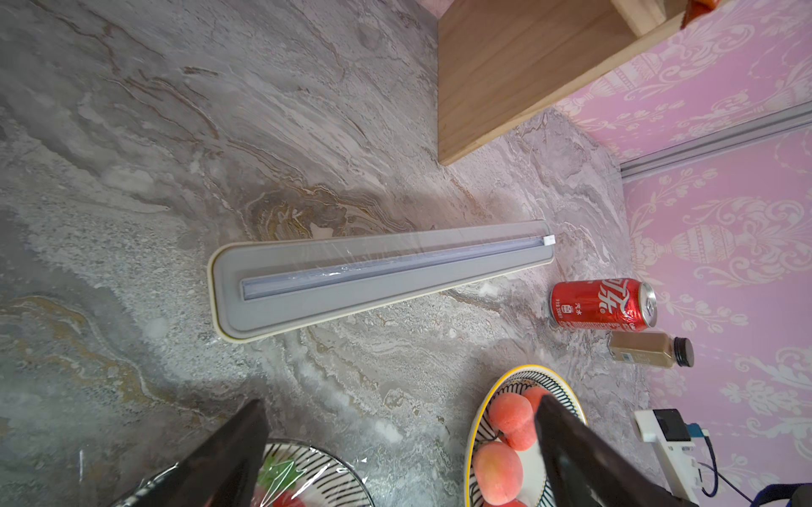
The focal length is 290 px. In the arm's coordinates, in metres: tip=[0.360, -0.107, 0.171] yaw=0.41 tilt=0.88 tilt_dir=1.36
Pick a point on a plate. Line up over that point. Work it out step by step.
Plate: at (531, 375)
Spot straight below the gripper: (286, 355)
Offset right in the image ≈ 0.277 m
Offset up in the image ≈ -0.041 m
Image right, in the arm's axes = (cos(yaw), sin(yaw)) = (cos(0.41), sin(0.41)) = (0.917, 0.399)
Image up, in the arm's axes = (-sin(yaw), cos(yaw)) = (-0.399, 0.917)
Move = offset right · image right + offset up · image up = 0.277 · (0.917, 0.399) + (-0.041) · (-0.399, 0.917) = (0.270, 0.073) m
New position = tip + move = (0.360, -0.107) + (0.270, 0.073) = (0.630, -0.034) m
Distance to move = √(0.270² + 0.073²) = 0.280 m
Lined up to begin with (within 0.02 m)? 0.280 ≥ 0.02, so no
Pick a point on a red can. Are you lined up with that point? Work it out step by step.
Red can: at (615, 303)
Spot straight below the gripper: (286, 355)
Offset right in the image ≈ 0.375 m
Offset up in the image ≈ 0.039 m
Image right, in the arm's axes = (cos(yaw), sin(yaw)) = (cos(0.41), sin(0.41)) = (0.917, 0.399)
Image up, in the arm's axes = (-sin(yaw), cos(yaw)) = (-0.399, 0.917)
Move = offset right · image right + offset up · image up = 0.375 · (0.917, 0.399) + 0.039 · (-0.399, 0.917) = (0.328, 0.185) m
New position = tip + move = (0.360, -0.107) + (0.328, 0.185) = (0.688, 0.078) m
Distance to move = √(0.328² + 0.185²) = 0.377 m
Lined up (within 0.02 m)? 0.377 ≥ 0.02, so no
